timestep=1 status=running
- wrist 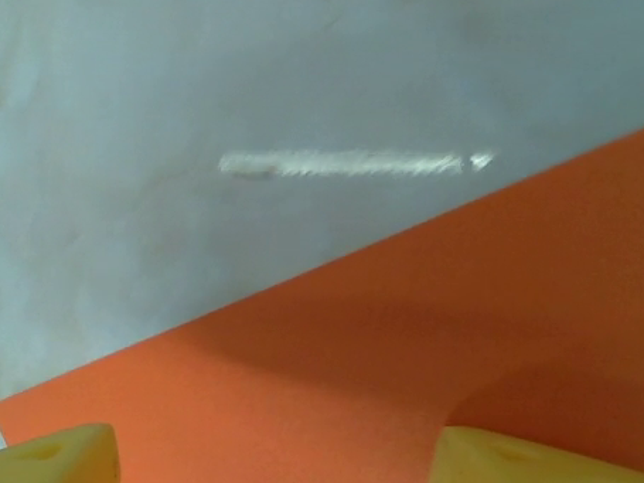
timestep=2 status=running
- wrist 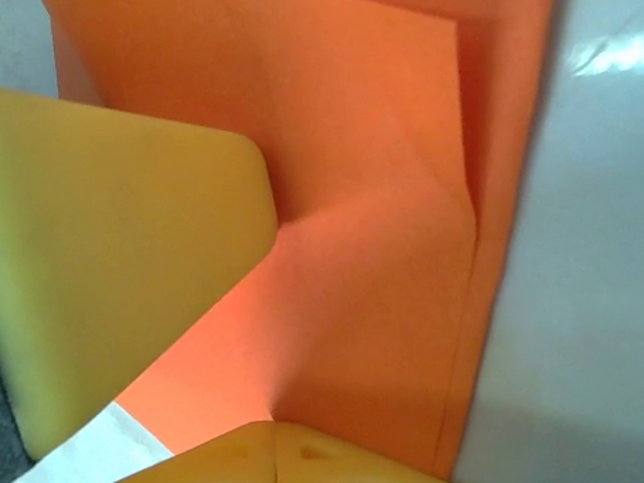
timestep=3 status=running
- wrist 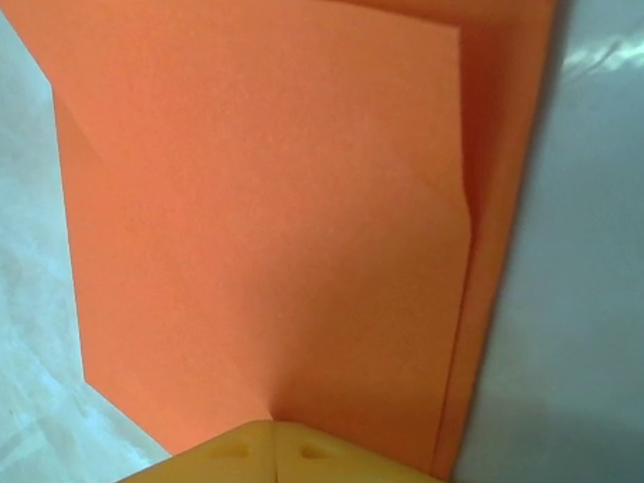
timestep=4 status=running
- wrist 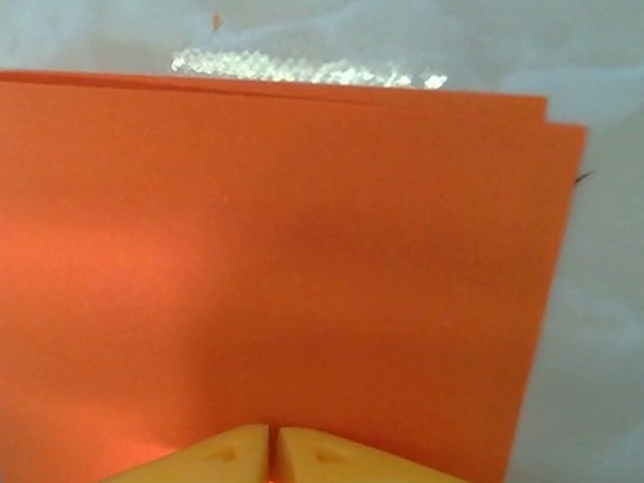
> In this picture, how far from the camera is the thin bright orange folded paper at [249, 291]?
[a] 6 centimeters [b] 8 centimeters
[b]
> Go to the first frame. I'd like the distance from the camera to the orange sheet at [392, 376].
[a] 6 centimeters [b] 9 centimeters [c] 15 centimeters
[b]
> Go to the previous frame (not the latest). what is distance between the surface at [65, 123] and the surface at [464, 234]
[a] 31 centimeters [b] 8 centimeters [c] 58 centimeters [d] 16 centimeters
[b]
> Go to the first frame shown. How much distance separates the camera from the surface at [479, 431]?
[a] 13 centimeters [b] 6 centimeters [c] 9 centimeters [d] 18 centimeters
[c]
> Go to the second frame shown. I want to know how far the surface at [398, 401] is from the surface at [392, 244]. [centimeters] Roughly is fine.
2 centimeters
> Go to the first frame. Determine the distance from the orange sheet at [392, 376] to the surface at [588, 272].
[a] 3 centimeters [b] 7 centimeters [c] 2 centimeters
[a]
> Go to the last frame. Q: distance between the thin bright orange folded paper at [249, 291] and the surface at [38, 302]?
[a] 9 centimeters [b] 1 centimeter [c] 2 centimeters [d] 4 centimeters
[d]
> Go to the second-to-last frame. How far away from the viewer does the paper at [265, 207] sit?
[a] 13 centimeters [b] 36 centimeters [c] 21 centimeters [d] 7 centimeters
[d]
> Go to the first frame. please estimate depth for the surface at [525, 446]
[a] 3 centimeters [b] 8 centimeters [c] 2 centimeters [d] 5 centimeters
[b]
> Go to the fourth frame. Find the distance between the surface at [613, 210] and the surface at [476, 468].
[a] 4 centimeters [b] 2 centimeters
[a]
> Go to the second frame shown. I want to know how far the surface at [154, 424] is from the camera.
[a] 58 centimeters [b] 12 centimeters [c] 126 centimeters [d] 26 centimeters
[b]
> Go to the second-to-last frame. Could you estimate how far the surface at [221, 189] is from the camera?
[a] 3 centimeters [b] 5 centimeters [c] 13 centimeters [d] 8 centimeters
[d]
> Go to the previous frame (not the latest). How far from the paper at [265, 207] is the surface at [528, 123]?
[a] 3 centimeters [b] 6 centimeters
[a]
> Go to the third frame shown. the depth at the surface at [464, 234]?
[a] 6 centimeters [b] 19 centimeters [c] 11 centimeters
[a]
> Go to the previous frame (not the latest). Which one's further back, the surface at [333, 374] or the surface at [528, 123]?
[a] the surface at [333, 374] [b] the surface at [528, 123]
[a]
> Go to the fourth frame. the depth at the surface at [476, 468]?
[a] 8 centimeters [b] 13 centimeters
[a]
